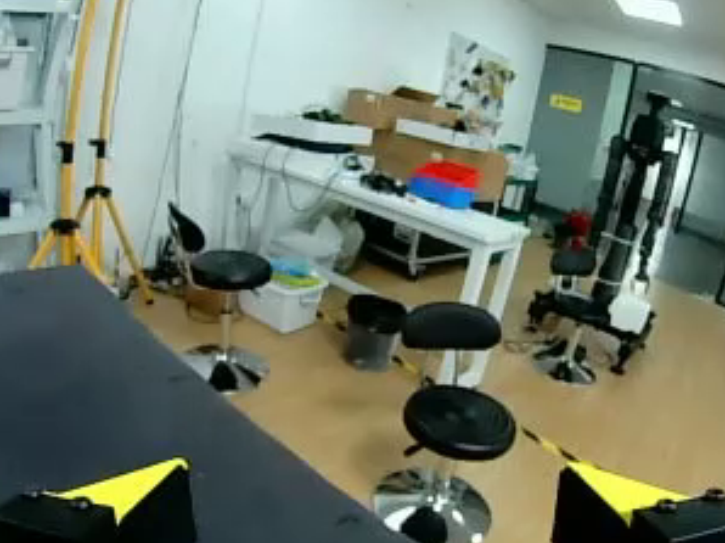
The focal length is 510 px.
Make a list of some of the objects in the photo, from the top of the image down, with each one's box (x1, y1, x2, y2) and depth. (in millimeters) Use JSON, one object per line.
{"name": "white desk", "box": [229, 139, 528, 387], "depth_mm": 1798}
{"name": "black round stool", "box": [168, 205, 272, 392], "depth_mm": 2002}
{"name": "white storage bin", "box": [241, 280, 326, 334], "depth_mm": 2443}
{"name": "black trash can", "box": [345, 295, 406, 373], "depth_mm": 2252}

